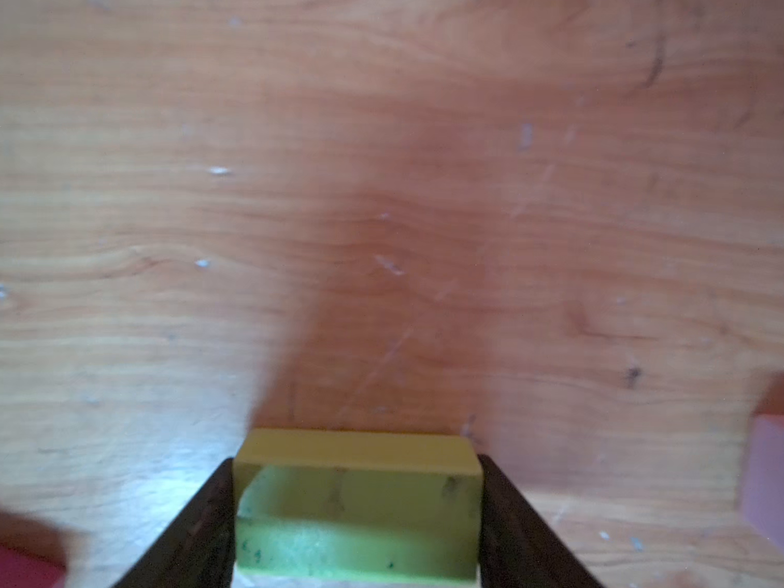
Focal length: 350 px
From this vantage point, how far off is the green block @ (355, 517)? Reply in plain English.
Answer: That's 0.082 meters.
